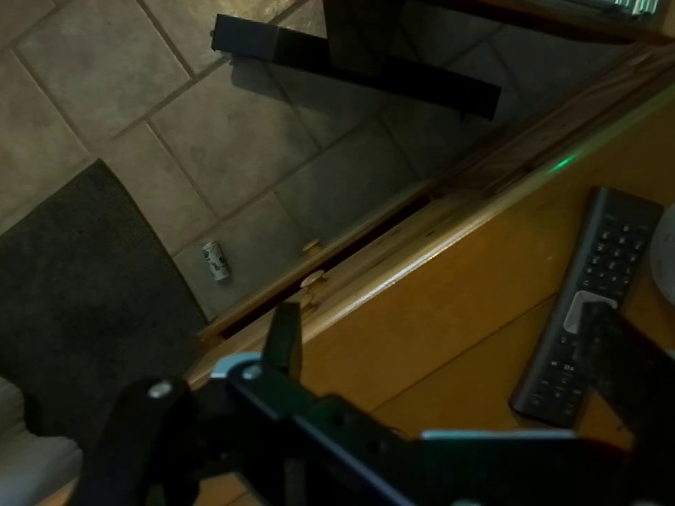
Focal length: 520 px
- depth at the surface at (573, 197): 0.40 metres.
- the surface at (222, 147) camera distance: 1.22 metres.
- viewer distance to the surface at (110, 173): 1.25 metres.
